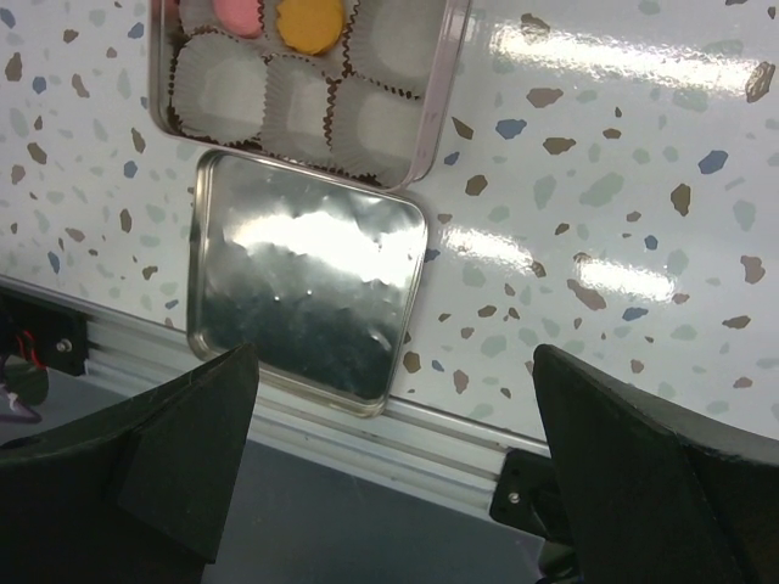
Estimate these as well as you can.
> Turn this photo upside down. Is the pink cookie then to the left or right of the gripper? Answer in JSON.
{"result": "right"}
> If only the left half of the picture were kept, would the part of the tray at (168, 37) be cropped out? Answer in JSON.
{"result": "no"}
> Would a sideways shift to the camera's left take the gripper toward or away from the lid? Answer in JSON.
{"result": "toward"}
